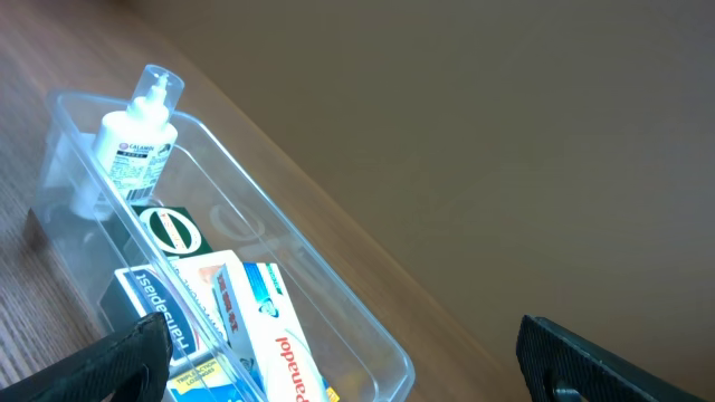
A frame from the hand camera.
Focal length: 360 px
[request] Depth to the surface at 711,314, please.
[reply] around 19.0 inches
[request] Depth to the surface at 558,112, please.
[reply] around 20.9 inches
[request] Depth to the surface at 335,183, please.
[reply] around 27.4 inches
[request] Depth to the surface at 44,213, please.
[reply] around 10.8 inches
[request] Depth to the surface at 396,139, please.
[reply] around 25.1 inches
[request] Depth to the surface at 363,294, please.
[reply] around 19.8 inches
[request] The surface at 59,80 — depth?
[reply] around 17.5 inches
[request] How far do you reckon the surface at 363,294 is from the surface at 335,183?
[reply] around 10.1 inches
